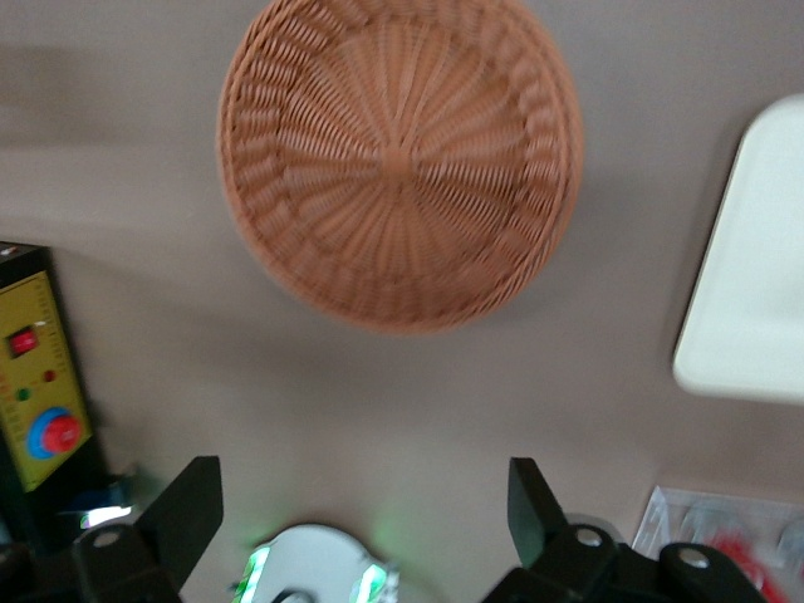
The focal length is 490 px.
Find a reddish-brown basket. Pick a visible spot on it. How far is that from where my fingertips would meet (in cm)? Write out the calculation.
Where the fingertips would meet: at (369, 464), depth: about 16.3 cm
Reddish-brown basket: at (400, 145), depth: about 42.2 cm
Ahead = object depth - fingertip depth = 42.2 - 16.3 = 25.9 cm
Right of the fingertips: about 0.7 cm
Down from the fingertips: about -19.4 cm
Straight-line distance = sqrt(ahead^2 + right^2 + down^2) = sqrt(25.9^2 + 0.7^2 + (-19.4)^2) = 32.4 cm
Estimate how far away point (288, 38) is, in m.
0.37
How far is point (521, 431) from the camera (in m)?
0.55
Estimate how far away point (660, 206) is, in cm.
42.2
